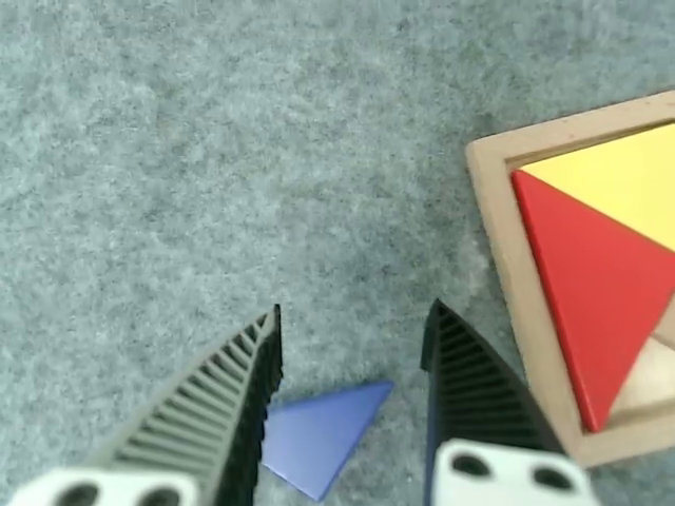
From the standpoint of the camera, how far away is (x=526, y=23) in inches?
7.53

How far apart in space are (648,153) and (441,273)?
0.087 meters

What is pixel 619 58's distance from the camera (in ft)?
0.618

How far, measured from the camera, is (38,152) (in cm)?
19.3

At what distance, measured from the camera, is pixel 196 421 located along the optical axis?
87 mm

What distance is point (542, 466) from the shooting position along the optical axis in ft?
0.247

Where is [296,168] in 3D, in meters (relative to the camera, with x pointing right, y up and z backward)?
(-0.016, 0.034, -0.188)

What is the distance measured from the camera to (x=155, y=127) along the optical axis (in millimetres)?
191

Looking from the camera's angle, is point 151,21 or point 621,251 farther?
point 151,21

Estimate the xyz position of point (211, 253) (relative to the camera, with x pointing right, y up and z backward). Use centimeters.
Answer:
(-4.9, 0.0, -18.5)

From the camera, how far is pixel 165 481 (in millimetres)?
72

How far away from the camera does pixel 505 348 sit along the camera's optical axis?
17.8 cm

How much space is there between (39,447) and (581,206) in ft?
0.726

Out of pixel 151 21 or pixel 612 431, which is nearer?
pixel 612 431

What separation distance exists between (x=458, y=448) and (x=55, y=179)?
0.185 m

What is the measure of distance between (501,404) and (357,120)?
13.0cm

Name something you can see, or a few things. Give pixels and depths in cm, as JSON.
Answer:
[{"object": "tray", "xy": [494, 200], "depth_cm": 17.6}, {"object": "dark blue triangle", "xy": [316, 432], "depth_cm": 16.9}]
